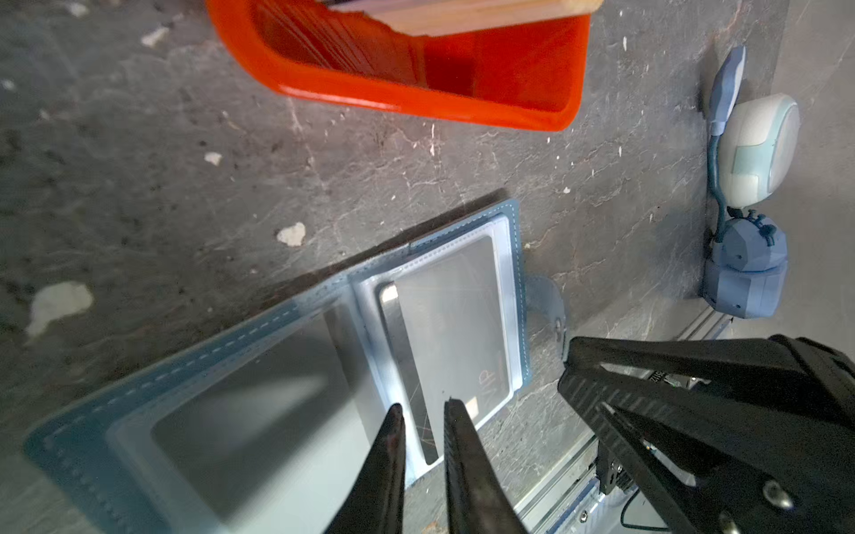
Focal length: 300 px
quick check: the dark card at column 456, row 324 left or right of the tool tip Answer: right
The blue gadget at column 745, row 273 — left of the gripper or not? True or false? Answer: false
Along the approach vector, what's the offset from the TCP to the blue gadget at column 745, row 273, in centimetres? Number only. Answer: 20.2
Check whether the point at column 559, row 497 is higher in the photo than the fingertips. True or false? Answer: false
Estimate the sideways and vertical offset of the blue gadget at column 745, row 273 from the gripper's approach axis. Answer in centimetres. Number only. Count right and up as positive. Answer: [33.4, -6.9]
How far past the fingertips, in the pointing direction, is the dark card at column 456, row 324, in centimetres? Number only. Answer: 4.2
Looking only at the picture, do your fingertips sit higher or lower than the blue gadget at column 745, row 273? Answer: lower
